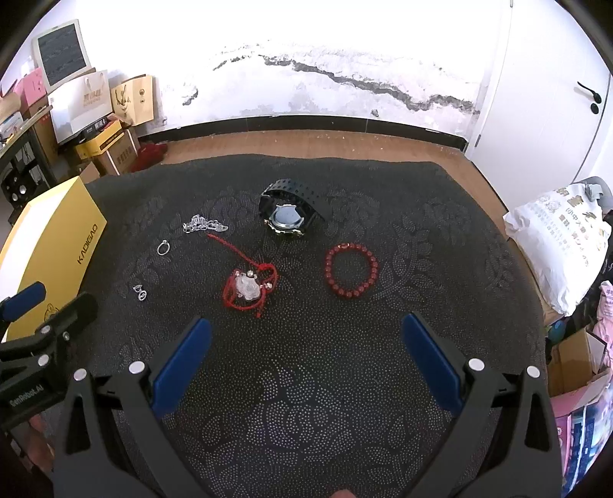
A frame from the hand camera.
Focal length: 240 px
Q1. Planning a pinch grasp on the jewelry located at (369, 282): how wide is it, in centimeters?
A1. About 5.9 cm.

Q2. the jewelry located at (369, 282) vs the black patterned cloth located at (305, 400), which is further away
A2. The jewelry.

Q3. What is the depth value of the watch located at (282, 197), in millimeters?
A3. About 246 mm.

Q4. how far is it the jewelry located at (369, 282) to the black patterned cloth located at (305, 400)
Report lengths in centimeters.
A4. About 13.4 cm.

